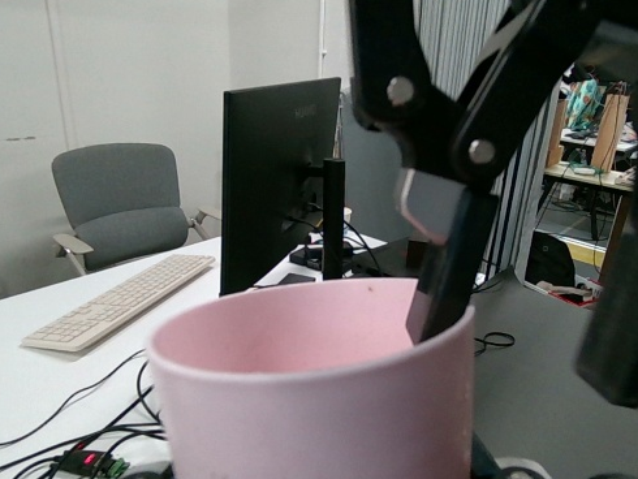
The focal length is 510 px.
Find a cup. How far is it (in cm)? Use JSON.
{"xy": [319, 435], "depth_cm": 8.5}
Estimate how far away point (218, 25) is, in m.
2.423
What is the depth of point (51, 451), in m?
0.671
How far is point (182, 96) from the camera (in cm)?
238.6
